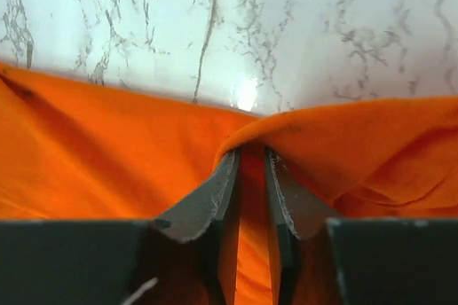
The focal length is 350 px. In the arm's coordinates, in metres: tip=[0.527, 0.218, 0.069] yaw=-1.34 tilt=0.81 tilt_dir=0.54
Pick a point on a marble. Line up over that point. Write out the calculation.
Marble: pixel (259, 4)
Where the gripper would land: (261, 151)
Offset right in the image ~ -0.011 m
Offset up in the image ~ 0.074 m
Image right, in the arm's axes = (cos(yaw), sin(yaw)) = (cos(-1.34), sin(-1.34)) = (0.229, -0.973)
Image up, in the arm's axes = (-sin(yaw), cos(yaw)) = (0.973, 0.229)
Move = offset right * image right + offset up * image up = -0.011 * (0.229, -0.973) + 0.074 * (0.973, 0.229) = (0.069, 0.028) m
New position = tip + move = (0.527, 0.218) + (0.069, 0.028) = (0.596, 0.246) m
Length of the move = sqrt(0.069**2 + 0.028**2) = 0.074 m
Lined up before moving (within 0.02 m)? 0.074 >= 0.02, so no
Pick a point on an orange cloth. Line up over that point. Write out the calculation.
Orange cloth: pixel (67, 149)
Where the gripper would land: (261, 151)
Offset right in the image ~ -0.142 m
Offset up in the image ~ -0.013 m
Image right, in the arm's axes = (cos(yaw), sin(yaw)) = (cos(-1.34), sin(-1.34)) = (0.229, -0.973)
Image up, in the arm's axes = (-sin(yaw), cos(yaw)) = (0.973, 0.229)
Move = offset right * image right + offset up * image up = -0.142 * (0.229, -0.973) + (-0.013) * (0.973, 0.229) = (-0.045, 0.135) m
New position = tip + move = (0.527, 0.218) + (-0.045, 0.135) = (0.482, 0.353) m
Length of the move = sqrt((-0.045)**2 + 0.135**2) = 0.142 m
Lined up before moving (within 0.02 m)? 0.142 >= 0.02, so no
